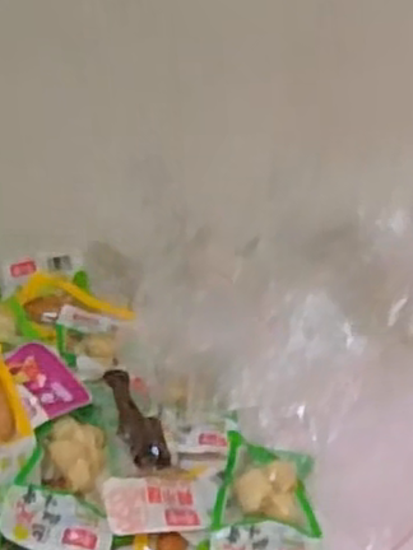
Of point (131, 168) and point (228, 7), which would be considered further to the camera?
point (131, 168)

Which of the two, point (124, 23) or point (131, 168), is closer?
point (124, 23)

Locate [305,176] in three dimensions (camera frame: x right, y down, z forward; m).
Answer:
(0.085, -0.084, 0.751)

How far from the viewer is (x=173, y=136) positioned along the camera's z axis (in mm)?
745

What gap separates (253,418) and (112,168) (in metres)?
0.256

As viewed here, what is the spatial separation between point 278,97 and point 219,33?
0.227 feet

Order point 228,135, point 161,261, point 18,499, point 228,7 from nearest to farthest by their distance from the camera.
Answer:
point 18,499 < point 228,7 < point 228,135 < point 161,261

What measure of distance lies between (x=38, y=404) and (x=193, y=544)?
15.3 centimetres

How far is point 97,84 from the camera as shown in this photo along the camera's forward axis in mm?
723

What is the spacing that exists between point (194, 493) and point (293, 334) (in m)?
0.153

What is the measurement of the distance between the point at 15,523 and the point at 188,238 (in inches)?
12.61

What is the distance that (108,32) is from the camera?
0.695m

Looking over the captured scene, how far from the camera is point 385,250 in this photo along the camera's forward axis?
0.669m

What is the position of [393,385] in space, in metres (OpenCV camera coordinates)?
(0.156, 0.093, 0.723)

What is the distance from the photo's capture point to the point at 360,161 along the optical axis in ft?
2.391

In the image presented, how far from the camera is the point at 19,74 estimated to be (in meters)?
0.728

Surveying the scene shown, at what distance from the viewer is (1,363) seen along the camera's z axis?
25.87 inches

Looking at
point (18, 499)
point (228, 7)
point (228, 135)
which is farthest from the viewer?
point (228, 135)

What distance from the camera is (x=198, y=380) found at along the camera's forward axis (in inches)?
27.12

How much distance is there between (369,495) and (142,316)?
9.40 inches

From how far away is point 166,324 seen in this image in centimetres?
73.5

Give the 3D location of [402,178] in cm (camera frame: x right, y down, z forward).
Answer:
(16.2, -7.9, 72.3)

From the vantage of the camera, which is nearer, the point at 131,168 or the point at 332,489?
the point at 332,489
